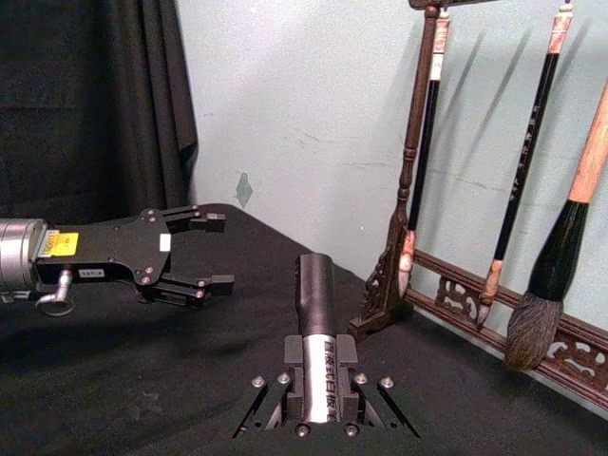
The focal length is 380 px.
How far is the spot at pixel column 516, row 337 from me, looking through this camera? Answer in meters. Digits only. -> 0.283
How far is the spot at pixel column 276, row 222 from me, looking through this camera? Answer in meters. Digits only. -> 0.696
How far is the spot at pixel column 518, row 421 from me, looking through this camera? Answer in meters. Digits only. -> 0.315
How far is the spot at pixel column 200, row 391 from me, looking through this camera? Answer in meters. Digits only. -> 0.335
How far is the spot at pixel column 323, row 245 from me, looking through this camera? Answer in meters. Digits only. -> 0.597
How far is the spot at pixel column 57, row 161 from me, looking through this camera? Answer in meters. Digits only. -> 0.837
